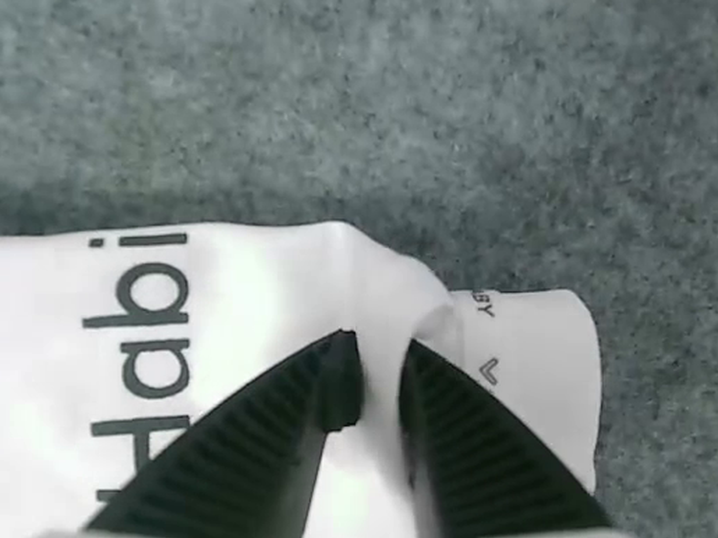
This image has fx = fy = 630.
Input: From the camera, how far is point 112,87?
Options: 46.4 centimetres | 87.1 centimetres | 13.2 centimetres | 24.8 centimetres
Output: 13.2 centimetres
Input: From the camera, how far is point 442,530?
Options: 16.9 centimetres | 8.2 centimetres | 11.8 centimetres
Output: 8.2 centimetres
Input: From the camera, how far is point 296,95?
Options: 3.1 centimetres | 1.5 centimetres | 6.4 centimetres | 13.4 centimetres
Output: 13.4 centimetres
